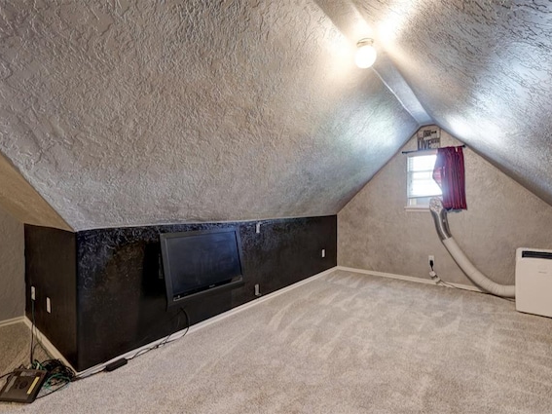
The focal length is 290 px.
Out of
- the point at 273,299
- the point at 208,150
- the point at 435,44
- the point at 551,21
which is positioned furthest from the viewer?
the point at 273,299

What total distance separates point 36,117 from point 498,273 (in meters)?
4.85

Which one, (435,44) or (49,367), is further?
(49,367)

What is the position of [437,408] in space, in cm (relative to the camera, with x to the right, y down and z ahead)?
(93, 116, 174)

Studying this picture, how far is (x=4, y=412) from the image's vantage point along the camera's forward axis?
159cm

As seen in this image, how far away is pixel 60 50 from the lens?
1081mm

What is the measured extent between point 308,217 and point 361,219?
105 cm

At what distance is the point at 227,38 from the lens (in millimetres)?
1405

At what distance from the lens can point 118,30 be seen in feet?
3.70

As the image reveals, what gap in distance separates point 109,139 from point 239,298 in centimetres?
222

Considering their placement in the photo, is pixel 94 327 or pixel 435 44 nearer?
pixel 435 44

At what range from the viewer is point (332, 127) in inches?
106

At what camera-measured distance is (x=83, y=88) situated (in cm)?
124

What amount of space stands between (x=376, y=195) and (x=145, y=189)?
3.70 meters

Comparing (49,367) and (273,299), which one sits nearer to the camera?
(49,367)

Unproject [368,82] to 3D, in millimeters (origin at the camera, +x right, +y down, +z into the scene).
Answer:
(749, -1015, 2431)

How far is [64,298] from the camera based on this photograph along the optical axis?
6.99ft

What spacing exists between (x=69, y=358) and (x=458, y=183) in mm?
4574

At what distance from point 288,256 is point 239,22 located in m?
3.03

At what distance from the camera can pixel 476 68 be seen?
4.75ft

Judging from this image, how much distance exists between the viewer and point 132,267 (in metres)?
2.26

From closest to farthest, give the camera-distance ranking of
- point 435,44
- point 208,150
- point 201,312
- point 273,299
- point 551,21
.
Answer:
point 551,21, point 435,44, point 208,150, point 201,312, point 273,299

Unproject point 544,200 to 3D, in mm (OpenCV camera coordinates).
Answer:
(3061, -78, 3496)
